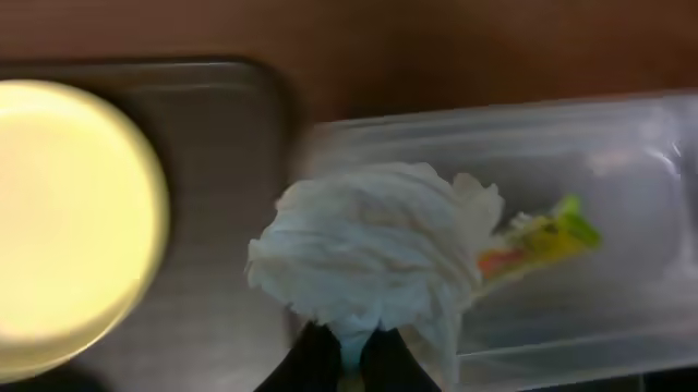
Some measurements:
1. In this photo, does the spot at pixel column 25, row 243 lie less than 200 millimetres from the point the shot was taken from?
No
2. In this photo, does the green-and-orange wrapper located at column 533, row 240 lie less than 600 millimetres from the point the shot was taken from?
Yes
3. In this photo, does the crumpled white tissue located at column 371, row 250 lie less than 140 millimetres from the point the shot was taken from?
Yes
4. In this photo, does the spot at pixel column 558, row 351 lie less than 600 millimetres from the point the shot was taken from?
Yes
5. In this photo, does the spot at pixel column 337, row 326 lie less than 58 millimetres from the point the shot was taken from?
No
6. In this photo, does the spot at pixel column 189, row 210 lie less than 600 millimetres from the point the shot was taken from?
Yes
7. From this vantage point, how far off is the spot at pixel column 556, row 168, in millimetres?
280 millimetres
